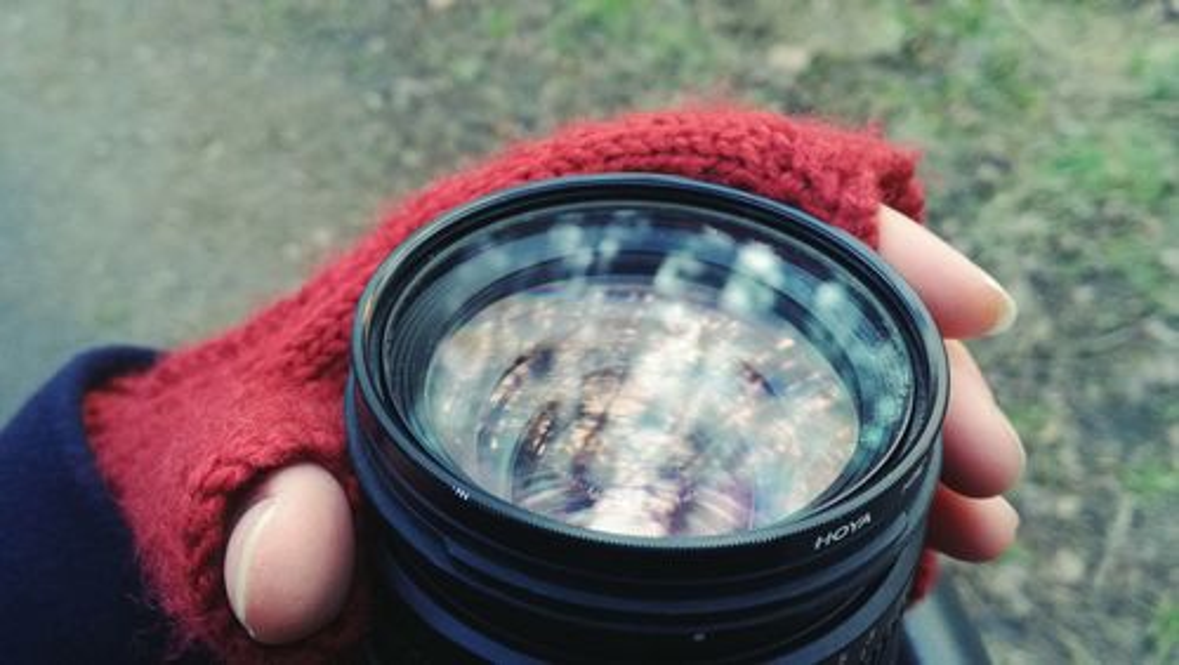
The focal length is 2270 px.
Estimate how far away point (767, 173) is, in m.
0.317
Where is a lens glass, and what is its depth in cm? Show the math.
Pixel: (654, 369)
Edge pixels: (394, 354), (909, 397)
Apparent size = sqrt((909 - 394)**2 + (397 - 354)**2) = 517 px
True size ~ 6.8 cm
Depth = focal length * true size / apparent size = 2270 * 6.8 / 517 = 29.9 cm
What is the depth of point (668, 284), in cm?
30.7
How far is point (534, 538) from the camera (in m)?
0.250
